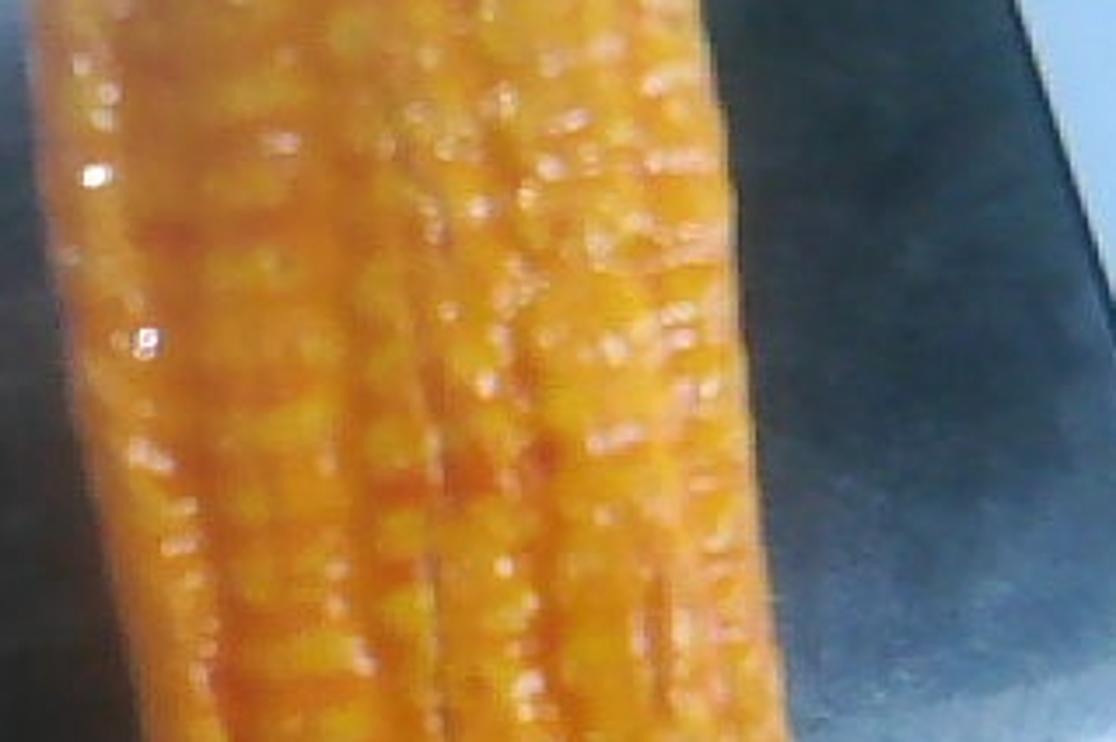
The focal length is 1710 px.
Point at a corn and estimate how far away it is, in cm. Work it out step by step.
Position in the image: (386, 155)
Edge pixels: (121, 603), (758, 534)
Size in pixels = √((758 − 121)² + (603 − 534)²) = 641 px
True size ≈ 3.5 cm
Distance = focal length × true size / size in pixels = 1710 × 3.5 / 641 = 9.3 cm
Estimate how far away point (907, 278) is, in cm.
19.0
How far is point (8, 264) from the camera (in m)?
0.17
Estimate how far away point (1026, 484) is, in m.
0.19
